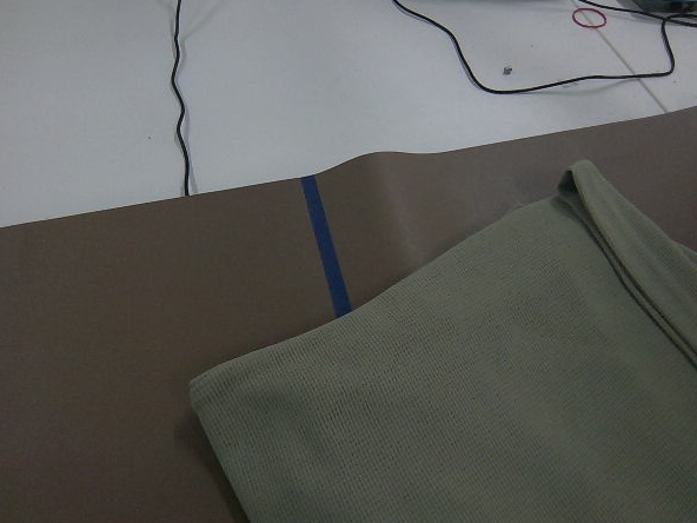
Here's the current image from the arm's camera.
- Could you figure out which of the spot at pixel (685, 211) and the spot at pixel (601, 362) is farther away?
- Comparing the spot at pixel (685, 211) with the spot at pixel (601, 362), the object at greater depth is the spot at pixel (685, 211).
- dist the spot at pixel (406, 455) to the spot at pixel (601, 362), in cm?
- The distance from the spot at pixel (406, 455) to the spot at pixel (601, 362) is 13 cm.
- What's the length of the vector from the spot at pixel (495, 351) to the spot at pixel (685, 211), in cm?
- As the crow flies, the spot at pixel (495, 351) to the spot at pixel (685, 211) is 18 cm.
- how far away is the spot at pixel (218, 410) from the camera in this shot
Measure in cm.
- Seen from the camera, the spot at pixel (218, 410) lies at a depth of 30 cm.
- Looking at this photo, what's the depth of the spot at pixel (495, 351), in cm?
- The estimated depth of the spot at pixel (495, 351) from the camera is 32 cm.
- Camera-to-spot at pixel (556, 512) range, in cm?
- The camera sees the spot at pixel (556, 512) at a depth of 27 cm.
